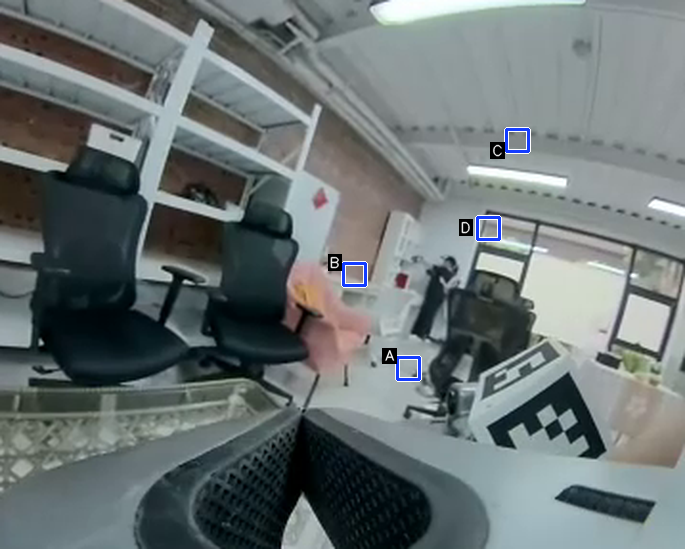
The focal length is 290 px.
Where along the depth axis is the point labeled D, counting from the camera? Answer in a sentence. The estimated depth of the point labeled D from the camera is 473 cm.
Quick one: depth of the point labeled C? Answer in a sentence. The point labeled C lies at roughly 277 cm from the camera.
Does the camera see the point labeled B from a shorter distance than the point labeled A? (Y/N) N
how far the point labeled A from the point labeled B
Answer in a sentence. The point labeled B lies at a distance from the point labeled A of about 148 cm.
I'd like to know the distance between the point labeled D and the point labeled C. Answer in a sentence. The point labeled D and the point labeled C are 214 cm apart.
